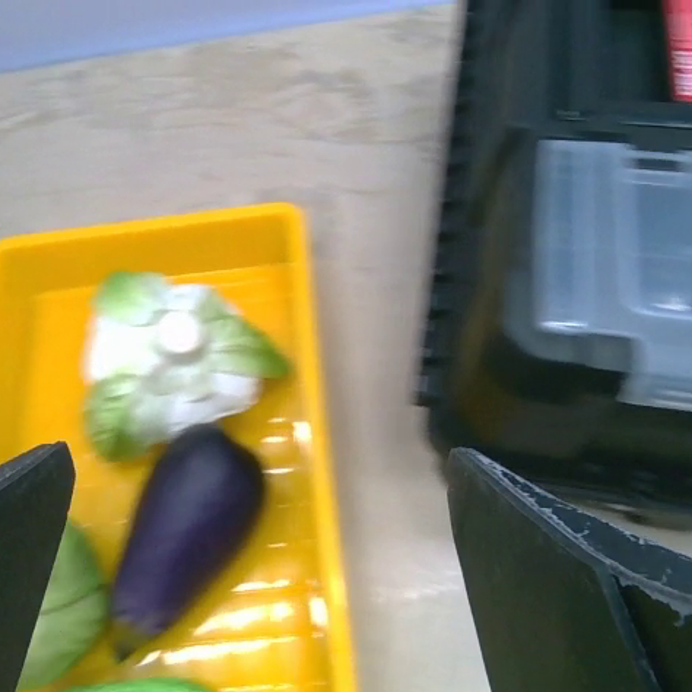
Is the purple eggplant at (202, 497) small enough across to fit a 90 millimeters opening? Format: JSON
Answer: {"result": true}
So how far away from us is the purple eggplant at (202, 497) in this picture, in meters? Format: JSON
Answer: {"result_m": 0.371}
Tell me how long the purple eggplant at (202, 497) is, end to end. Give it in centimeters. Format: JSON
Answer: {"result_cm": 14.3}
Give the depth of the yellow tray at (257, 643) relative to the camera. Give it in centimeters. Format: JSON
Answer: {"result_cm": 39.6}
